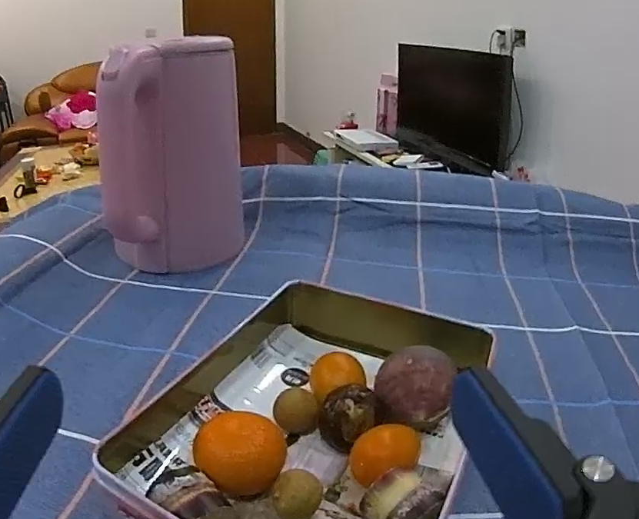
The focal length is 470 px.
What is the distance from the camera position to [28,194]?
1.574m

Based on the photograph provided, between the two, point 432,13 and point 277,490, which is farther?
point 432,13

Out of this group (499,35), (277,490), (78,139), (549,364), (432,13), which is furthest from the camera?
(78,139)

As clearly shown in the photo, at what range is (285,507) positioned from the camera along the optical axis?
0.658ft

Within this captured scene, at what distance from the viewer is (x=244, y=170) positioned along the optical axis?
1.840 ft

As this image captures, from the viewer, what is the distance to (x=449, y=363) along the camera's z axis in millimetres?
260

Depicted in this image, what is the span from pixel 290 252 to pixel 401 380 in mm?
244

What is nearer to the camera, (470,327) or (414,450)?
(414,450)

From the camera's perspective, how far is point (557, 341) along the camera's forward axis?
0.350 m

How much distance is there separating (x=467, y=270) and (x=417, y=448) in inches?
10.43

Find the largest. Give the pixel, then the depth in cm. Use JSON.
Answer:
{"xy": [241, 453], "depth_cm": 21.0}

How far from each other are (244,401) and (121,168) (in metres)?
0.198

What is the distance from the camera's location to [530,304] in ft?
1.318

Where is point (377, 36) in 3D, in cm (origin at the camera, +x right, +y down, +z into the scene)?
(38.2, -133.6, 261.1)

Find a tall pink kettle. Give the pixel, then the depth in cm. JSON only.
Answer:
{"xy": [172, 164], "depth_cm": 39.2}

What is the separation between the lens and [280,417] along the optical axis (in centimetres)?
25.8

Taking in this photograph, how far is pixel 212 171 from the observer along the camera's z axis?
424 mm

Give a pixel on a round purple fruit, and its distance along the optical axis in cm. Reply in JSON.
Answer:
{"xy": [414, 387], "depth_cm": 24.9}

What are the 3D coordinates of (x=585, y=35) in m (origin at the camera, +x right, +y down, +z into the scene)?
(0.937, -0.731, 1.285)

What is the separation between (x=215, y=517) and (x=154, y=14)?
4368mm
